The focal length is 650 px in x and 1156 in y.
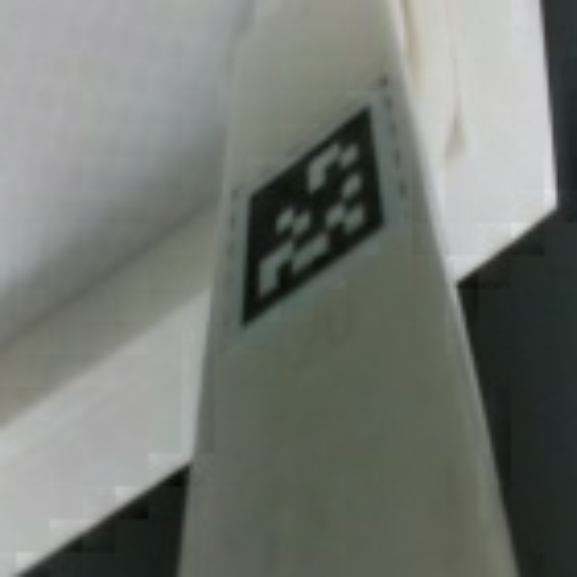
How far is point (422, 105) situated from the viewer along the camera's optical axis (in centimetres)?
15.4

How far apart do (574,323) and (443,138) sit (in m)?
0.09

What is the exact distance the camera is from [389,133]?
0.09 meters

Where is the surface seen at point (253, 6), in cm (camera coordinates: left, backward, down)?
(0.9, -17.0, -4.1)

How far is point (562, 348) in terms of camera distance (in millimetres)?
218

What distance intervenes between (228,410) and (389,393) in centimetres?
2.1

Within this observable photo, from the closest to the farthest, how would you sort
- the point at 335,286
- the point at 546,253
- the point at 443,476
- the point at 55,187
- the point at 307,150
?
the point at 443,476 < the point at 335,286 < the point at 307,150 < the point at 55,187 < the point at 546,253

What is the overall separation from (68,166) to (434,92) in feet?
0.32

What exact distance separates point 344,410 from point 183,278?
11.2 cm

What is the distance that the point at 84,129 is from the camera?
0.580 ft

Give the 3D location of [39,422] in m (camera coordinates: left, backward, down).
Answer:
(0.067, -0.174, 0.020)

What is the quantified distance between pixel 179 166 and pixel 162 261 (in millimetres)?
16

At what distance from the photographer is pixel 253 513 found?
6.7 centimetres

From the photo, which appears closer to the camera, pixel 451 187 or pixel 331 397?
pixel 331 397

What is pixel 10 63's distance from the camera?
169mm

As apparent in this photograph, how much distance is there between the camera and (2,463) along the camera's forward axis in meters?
0.18

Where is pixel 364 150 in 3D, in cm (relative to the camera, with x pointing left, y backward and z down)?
(-1.1, -9.2, -1.1)

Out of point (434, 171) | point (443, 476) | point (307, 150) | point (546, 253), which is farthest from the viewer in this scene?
point (546, 253)

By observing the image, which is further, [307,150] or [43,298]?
[43,298]

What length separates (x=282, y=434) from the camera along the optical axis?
0.07 meters

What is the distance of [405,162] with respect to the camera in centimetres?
8.6

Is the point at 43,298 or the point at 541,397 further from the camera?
the point at 541,397

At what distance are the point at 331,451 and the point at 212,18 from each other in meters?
0.12
